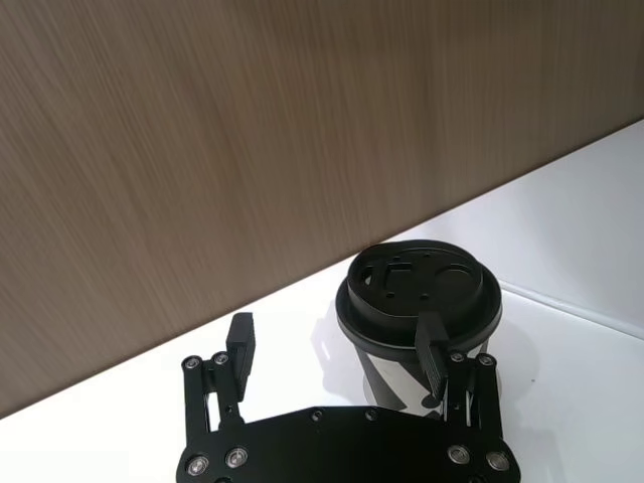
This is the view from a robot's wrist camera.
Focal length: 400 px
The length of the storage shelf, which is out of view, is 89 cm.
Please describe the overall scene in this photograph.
A black two-fingered gripper extends over a white surface from the bottom of the view. A cup with a black lid and a black-and-white patterned body stands near its right finger. A brown wood-grain panel fills much of the upper part of the scene.
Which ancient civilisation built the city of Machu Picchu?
Machu Picchu was built by the Inca civilisation.
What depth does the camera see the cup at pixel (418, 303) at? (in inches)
Somewhere near 7.6 in.
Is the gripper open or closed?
The gripper is open, with a clear gap between its two fingers.
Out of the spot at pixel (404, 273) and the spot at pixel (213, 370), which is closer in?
Pretty sure it's the spot at pixel (213, 370).
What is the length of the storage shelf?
The length of the storage shelf is 89 cm.
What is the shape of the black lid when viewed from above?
The black lid is round.
